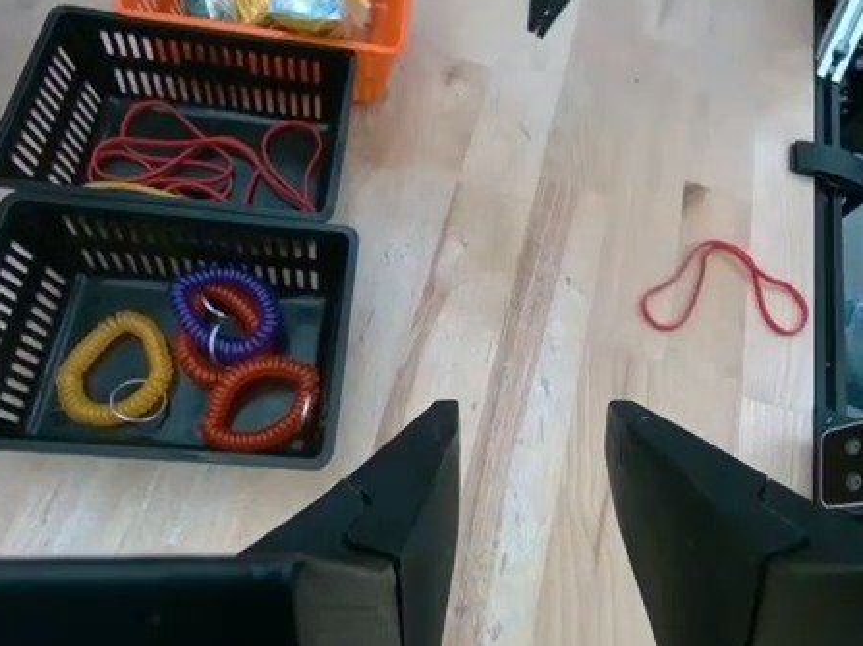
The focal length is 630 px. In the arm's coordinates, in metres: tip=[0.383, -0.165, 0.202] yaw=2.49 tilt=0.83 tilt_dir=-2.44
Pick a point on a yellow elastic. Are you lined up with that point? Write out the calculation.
Yellow elastic: pixel (93, 413)
Spot straight below the gripper: (402, 543)
Gap right in the image ≈ -0.142 m
Gap up in the image ≈ 0.051 m
Image right, in the arm's axes = (cos(yaw), sin(yaw)) = (cos(2.49), sin(2.49)) = (-0.795, 0.606)
Image up, in the arm's axes = (-sin(yaw), cos(yaw)) = (-0.606, -0.795)
Move = gap right × image right + gap up × image up = -0.142 × (-0.795, 0.606) + 0.051 × (-0.606, -0.795) = (0.082, -0.127) m
Goal = tip + move = (0.383, -0.165) + (0.082, -0.127) = (0.465, -0.292) m
Distance to move = √(0.082² + (-0.127)²) = 0.151 m
Lined up (within 0.02 m)? 0.151 ≥ 0.02, so no
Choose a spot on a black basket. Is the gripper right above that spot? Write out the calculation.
Black basket: pixel (80, 259)
Spot straight below the gripper: (402, 543)
Gap right in the image ≈ -0.165 m
Gap up in the image ≈ 0.127 m
Image right, in the arm's axes = (cos(yaw), sin(yaw)) = (cos(2.49), sin(2.49)) = (-0.795, 0.606)
Image up, in the arm's axes = (-sin(yaw), cos(yaw)) = (-0.606, -0.795)
Move = gap right × image right + gap up × image up = -0.165 × (-0.795, 0.606) + 0.127 × (-0.606, -0.795) = (0.054, -0.201) m
Goal = tip + move = (0.383, -0.165) + (0.054, -0.201) = (0.437, -0.366) m
Distance to move = √(0.054² + (-0.201)²) = 0.208 m
Lined up (within 0.02 m)? 0.208 ≥ 0.02, so no
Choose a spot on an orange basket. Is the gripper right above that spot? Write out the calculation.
Orange basket: pixel (145, 0)
Spot straight below the gripper: (402, 543)
Gap right in the image ≈ -0.158 m
Gap up in the image ≈ 0.273 m
Image right, in the arm's axes = (cos(yaw), sin(yaw)) = (cos(2.49), sin(2.49)) = (-0.795, 0.606)
Image up, in the arm's axes = (-sin(yaw), cos(yaw)) = (-0.606, -0.795)
Move = gap right × image right + gap up × image up = -0.158 × (-0.795, 0.606) + 0.273 × (-0.606, -0.795) = (-0.040, -0.313) m
Goal = tip + move = (0.383, -0.165) + (-0.040, -0.313) = (0.343, -0.478) m
Distance to move = √((-0.040)² + (-0.313)²) = 0.316 m
Lined up (within 0.02 m)? 0.316 ≥ 0.02, so no
